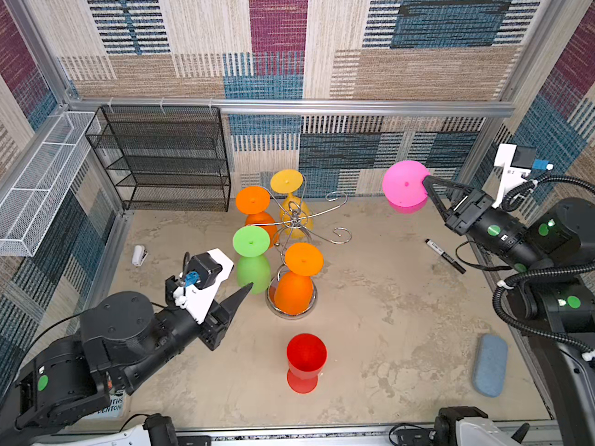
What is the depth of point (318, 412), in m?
0.806
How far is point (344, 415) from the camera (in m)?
0.804
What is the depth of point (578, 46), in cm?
75.6
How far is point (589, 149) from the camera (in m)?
0.731
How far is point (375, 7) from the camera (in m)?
0.797
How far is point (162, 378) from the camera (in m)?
0.857
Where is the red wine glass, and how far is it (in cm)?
(307, 353), 76.0 cm
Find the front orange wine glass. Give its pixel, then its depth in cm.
(293, 294), 73.0 cm
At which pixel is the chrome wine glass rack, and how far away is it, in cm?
(305, 314), 96.0 cm
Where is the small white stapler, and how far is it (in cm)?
(139, 251), 105.6 cm
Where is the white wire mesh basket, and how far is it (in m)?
(20, 222), 0.720 m
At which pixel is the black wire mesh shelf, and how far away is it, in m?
(158, 158), 1.126 m
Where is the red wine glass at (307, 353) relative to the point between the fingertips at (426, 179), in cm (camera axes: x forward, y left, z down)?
19.5, 17.5, 34.7
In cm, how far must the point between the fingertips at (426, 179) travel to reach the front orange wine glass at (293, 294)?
33.9
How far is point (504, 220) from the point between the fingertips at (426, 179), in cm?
12.7
